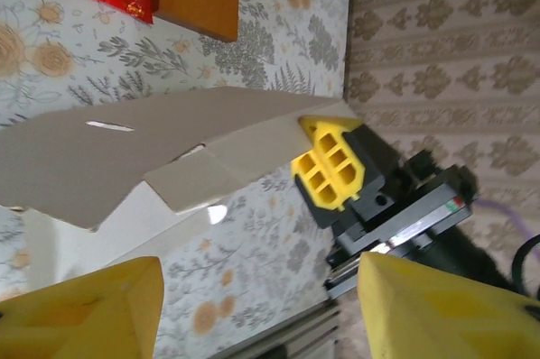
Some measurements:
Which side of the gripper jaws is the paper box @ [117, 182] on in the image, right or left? Left
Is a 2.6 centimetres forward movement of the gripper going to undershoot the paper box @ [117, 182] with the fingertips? Yes
